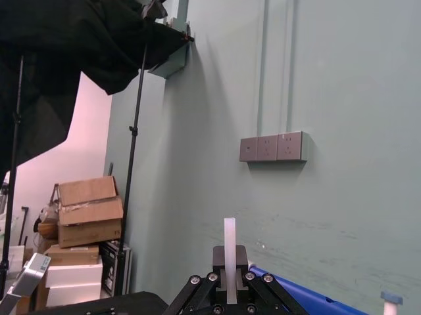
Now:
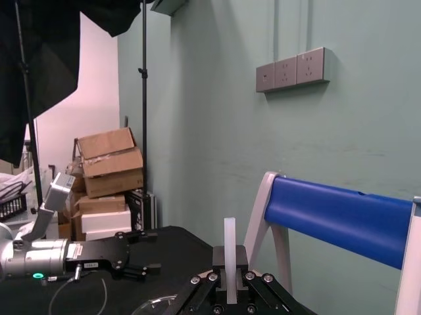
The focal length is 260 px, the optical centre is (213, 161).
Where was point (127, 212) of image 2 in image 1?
[99, 265]
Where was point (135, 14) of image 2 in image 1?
[133, 77]
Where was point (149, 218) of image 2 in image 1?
[122, 274]
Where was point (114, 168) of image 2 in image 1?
[92, 218]
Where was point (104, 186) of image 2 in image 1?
[79, 235]
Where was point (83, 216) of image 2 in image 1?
[49, 268]
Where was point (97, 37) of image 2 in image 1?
[93, 86]
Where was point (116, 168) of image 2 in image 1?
[94, 217]
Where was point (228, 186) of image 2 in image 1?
[207, 249]
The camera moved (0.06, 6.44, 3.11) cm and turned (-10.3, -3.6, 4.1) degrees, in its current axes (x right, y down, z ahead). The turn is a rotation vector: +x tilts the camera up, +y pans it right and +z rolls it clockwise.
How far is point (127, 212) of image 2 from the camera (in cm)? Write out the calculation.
Match in image 1: (99, 265)
Lens distortion: small
Corrected for the turn = (99, 265) rotated by (10.3, 3.6, -4.1) degrees = (129, 219)
Shift in y = 219 − 212 = 7 px, too small to triangulate
Depth ≈ 174.9 cm
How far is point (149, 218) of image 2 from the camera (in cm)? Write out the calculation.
Match in image 1: (122, 274)
Lens distortion: small
Corrected for the turn = (122, 274) rotated by (10.3, 3.6, -4.1) degrees = (151, 226)
Shift in y = 226 − 218 = 8 px, too small to triangulate
Depth ≈ 146.2 cm
